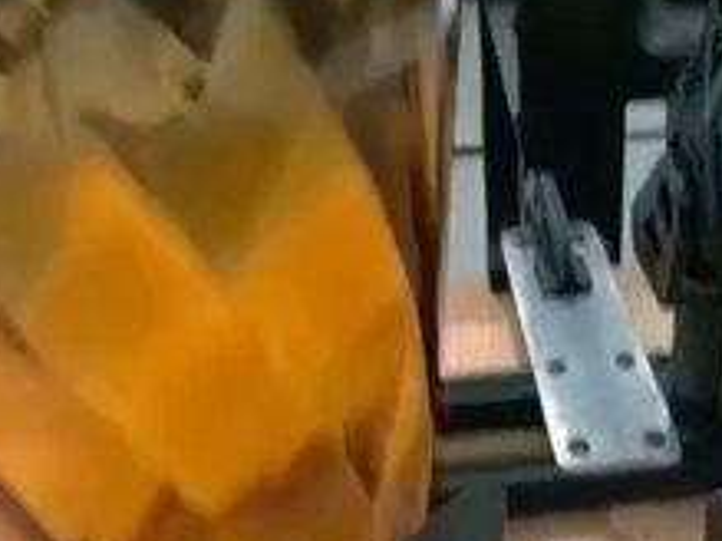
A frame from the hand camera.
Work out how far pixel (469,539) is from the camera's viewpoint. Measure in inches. Depth: 4 in.
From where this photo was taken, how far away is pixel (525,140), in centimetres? It's about 75 cm away.
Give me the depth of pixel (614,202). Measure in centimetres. 76 cm.
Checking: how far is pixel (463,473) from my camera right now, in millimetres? 417 mm from the camera.
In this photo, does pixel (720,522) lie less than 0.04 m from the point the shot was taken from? no
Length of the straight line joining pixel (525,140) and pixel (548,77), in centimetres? Straight line: 5 cm.
